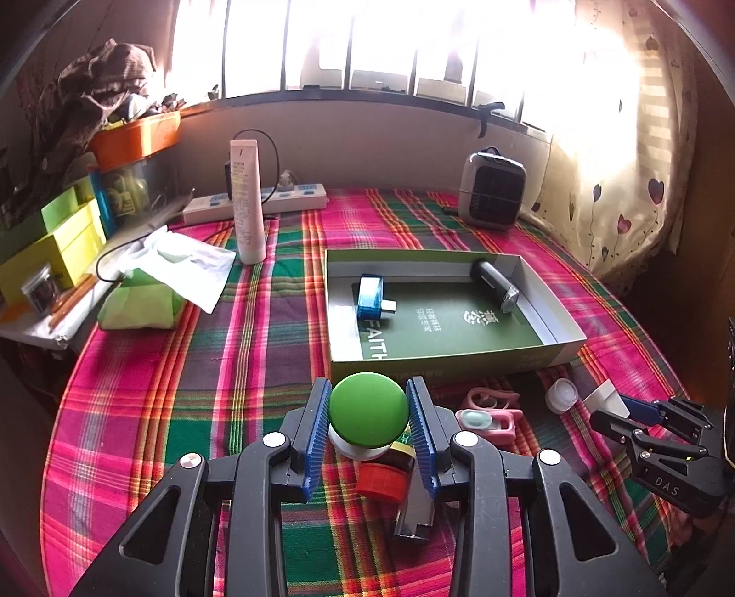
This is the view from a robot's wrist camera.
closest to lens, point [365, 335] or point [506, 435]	point [506, 435]
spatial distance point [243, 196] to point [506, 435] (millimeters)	323
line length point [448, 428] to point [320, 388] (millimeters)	50
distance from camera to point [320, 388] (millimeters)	106
